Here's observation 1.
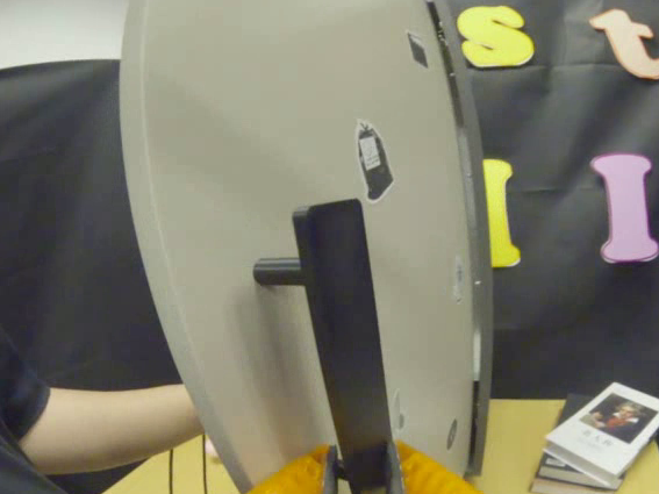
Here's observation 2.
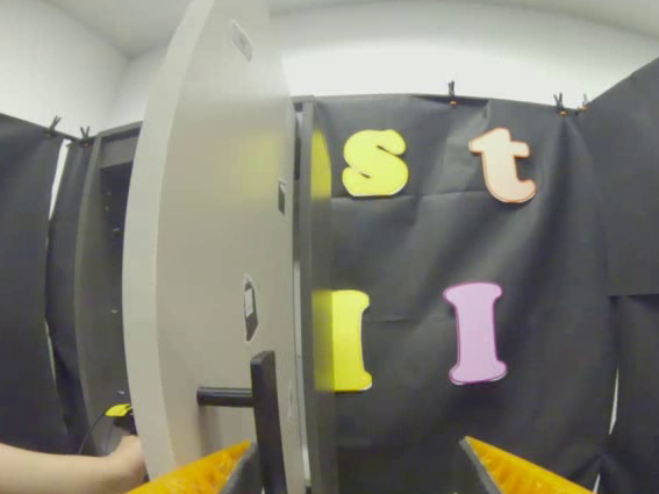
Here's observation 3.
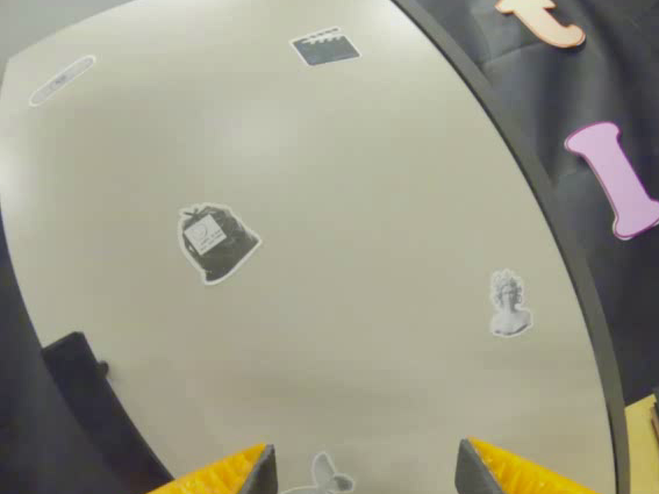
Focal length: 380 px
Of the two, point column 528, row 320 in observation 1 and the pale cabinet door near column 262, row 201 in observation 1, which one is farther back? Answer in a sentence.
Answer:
In terms of distance to the camera, between point column 528, row 320 in observation 1 and the pale cabinet door near column 262, row 201 in observation 1 the larger belongs to point column 528, row 320 in observation 1.
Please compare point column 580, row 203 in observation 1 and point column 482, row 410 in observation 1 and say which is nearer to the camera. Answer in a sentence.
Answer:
Of point column 580, row 203 in observation 1 and point column 482, row 410 in observation 1, the one in front from the camera's view is point column 482, row 410 in observation 1.
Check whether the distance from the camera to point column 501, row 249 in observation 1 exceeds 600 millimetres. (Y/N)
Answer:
Y
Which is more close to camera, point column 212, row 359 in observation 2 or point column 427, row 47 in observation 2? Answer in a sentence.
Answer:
Comparing point column 212, row 359 in observation 2 with point column 427, row 47 in observation 2, the nearer to the camera is point column 212, row 359 in observation 2.
